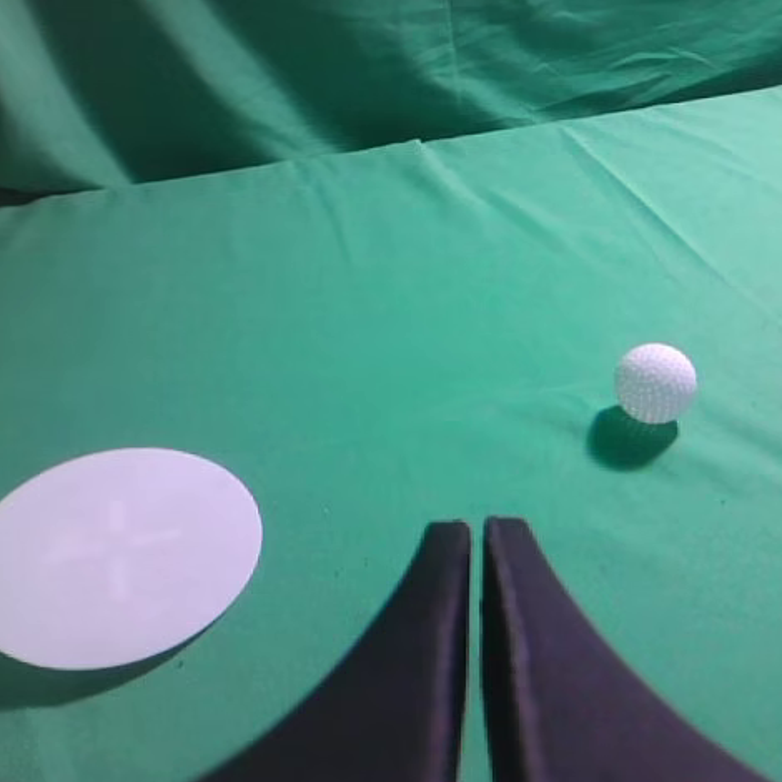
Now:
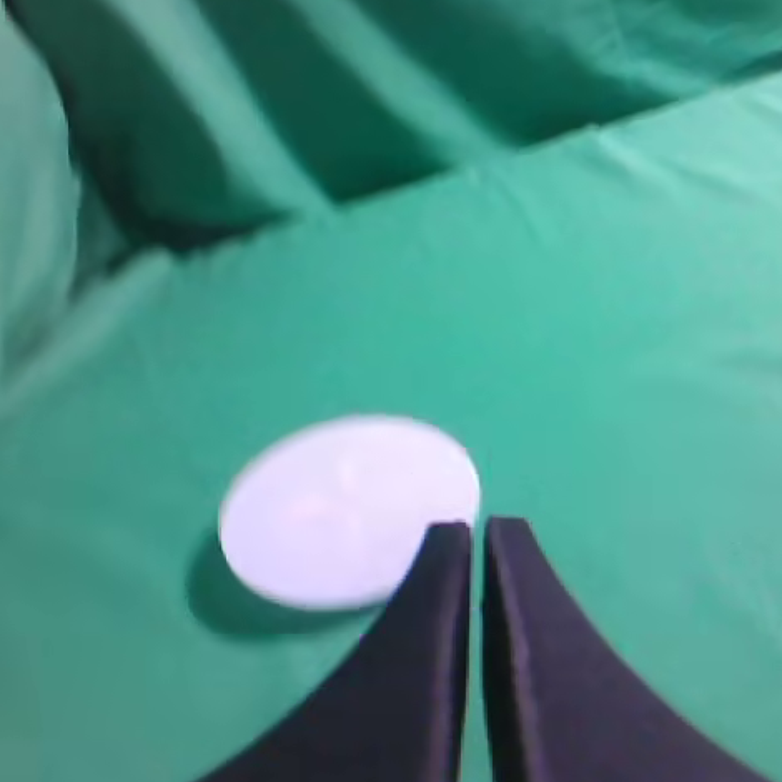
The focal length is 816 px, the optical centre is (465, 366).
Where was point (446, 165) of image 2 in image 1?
[265, 157]
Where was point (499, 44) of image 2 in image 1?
[330, 39]
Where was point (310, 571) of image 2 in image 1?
[61, 624]
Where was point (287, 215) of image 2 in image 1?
[79, 186]
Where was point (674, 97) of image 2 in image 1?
[498, 121]
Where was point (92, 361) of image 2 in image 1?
out of view
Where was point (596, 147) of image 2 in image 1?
[419, 161]
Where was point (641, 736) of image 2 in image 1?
on the gripper
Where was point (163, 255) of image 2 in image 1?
out of view
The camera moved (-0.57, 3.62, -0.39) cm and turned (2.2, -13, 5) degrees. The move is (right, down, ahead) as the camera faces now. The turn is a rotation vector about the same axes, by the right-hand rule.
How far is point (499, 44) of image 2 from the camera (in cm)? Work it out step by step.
Same point in image 1: (330, 39)
Lens distortion: small
Corrected for the turn = (330, 39) rotated by (-2.2, 13, -5) degrees = (491, 84)
Disparity in y = 84 − 44 = 40 px
Pixels from centre = 84 − 366 = -282 px
Depth = (focal length × move down − pixels from centre × move ahead) / disparity = (816 × 3.62 − (-282) × (-0.39)) / 40 = (2953.92 − 109.98) / 40 = 2843.94 / 40 = 71.1 cm
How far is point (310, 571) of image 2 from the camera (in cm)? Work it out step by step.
Same point in image 1: (61, 624)
Lens distortion: small
Corrected for the turn = (61, 624) rotated by (-2.2, 13, -5) degrees = (291, 662)
Disparity in y = 662 − 571 = 91 px
Pixels from centre = 662 − 366 = 296 px
Depth = (focal length × move down − pixels from centre × move ahead) / disparity = (816 × 3.62 − 296 × (-0.39)) / 91 = (2953.92 − (-115.44)) / 91 = 3069.36 / 91 = 33.7 cm
